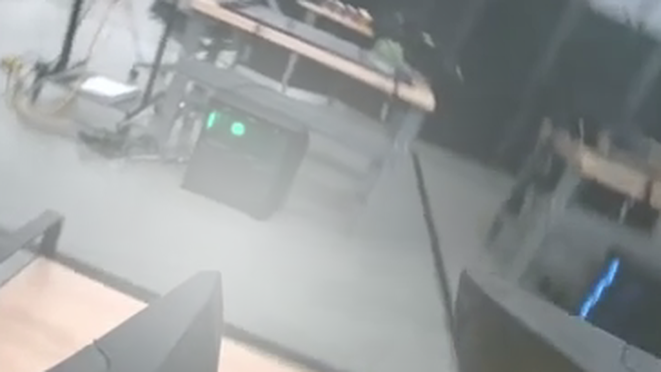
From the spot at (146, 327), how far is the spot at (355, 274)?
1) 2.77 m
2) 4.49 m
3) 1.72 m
1
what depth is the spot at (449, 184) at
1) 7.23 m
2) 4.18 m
2
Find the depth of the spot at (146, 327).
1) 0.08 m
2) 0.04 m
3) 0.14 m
1
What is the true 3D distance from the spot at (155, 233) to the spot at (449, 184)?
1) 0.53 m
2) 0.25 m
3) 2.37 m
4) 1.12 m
3
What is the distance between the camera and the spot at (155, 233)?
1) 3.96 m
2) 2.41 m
2
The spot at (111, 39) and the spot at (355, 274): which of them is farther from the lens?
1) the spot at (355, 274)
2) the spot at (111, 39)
2
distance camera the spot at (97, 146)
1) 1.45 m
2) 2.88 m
2
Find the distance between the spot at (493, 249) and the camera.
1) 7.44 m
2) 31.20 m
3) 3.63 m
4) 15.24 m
3
